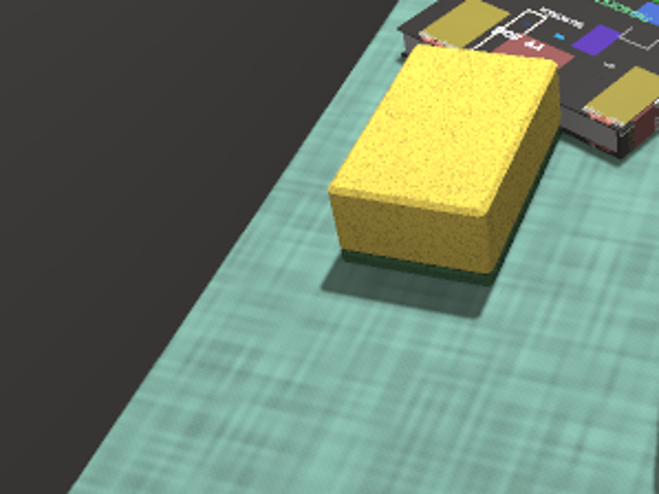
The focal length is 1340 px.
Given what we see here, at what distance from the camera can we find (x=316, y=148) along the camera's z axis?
22.99 inches

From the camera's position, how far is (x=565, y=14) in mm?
601

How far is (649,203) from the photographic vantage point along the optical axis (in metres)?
0.524

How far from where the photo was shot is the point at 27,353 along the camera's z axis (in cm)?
64.3

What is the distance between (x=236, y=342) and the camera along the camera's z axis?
19.92 inches

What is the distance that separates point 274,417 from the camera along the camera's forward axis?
47.6 cm

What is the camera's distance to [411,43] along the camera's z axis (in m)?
0.616

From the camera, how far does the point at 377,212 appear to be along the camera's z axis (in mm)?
500

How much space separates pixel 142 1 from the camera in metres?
0.679
